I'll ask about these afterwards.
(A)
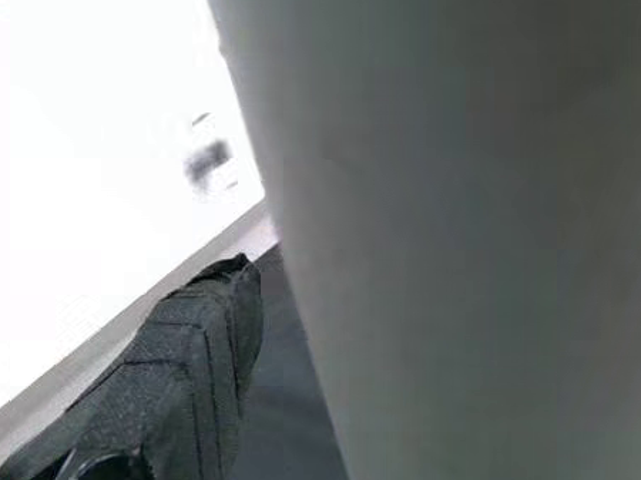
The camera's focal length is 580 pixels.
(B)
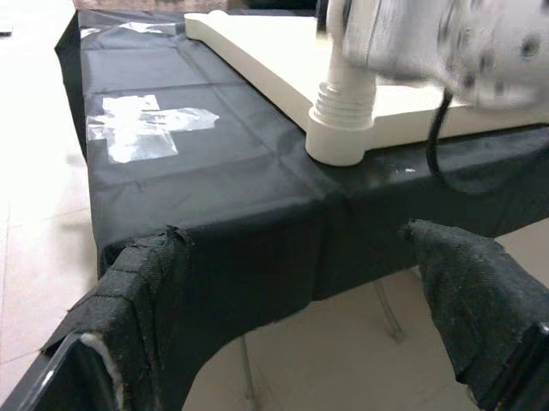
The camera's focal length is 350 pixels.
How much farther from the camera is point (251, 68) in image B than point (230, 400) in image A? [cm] 33.5
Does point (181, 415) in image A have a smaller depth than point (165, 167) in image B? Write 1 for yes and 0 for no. 1
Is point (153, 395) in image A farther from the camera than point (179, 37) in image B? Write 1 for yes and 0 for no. 0
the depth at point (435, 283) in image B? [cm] 8.9
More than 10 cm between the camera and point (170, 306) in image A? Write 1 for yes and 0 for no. 0
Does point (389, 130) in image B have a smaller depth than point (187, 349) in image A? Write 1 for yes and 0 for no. 0
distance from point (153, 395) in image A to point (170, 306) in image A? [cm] 1.9
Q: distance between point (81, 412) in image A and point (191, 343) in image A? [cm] 1.4
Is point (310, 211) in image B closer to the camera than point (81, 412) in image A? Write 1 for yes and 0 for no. 0
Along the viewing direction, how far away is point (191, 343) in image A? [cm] 7.4
